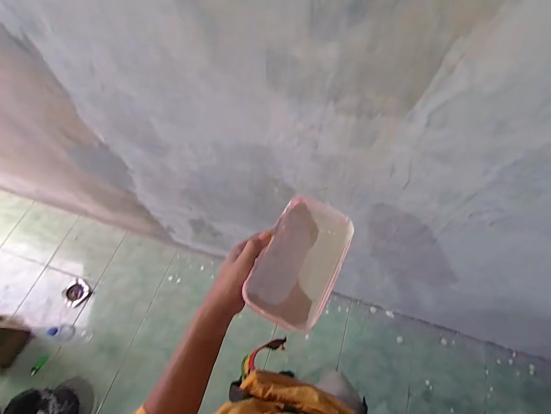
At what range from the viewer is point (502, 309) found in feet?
3.488

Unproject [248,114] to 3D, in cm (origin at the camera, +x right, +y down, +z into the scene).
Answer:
(-5.0, -17.6, 58.8)

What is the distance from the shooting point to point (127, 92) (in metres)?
0.656

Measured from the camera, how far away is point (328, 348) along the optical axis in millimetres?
1368

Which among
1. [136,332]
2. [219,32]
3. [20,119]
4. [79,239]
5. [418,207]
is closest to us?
[219,32]

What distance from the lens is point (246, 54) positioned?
46.7 cm

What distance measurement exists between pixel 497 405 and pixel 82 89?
1.784 m

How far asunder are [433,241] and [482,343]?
0.912 metres

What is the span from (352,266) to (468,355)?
0.675 meters

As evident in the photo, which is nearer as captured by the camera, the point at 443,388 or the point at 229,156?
the point at 229,156

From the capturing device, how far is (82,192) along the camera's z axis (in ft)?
4.625

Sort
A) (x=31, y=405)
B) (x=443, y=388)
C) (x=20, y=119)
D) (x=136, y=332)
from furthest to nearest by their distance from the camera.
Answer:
(x=136, y=332)
(x=443, y=388)
(x=31, y=405)
(x=20, y=119)

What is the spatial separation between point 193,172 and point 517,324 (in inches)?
56.02

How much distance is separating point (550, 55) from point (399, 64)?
0.514 feet

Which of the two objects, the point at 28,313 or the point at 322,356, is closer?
the point at 322,356

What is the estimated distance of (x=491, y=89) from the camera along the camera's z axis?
0.400 metres

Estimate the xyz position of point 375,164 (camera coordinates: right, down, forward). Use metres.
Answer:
(0.193, -0.082, 0.598)

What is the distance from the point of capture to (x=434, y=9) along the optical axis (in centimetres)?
34.1

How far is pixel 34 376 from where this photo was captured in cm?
132.7

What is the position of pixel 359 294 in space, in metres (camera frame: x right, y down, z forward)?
(0.365, 0.380, 1.347)

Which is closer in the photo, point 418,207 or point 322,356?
point 418,207

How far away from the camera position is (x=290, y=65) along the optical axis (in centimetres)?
45.9

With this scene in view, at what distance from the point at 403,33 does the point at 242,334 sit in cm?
134.8
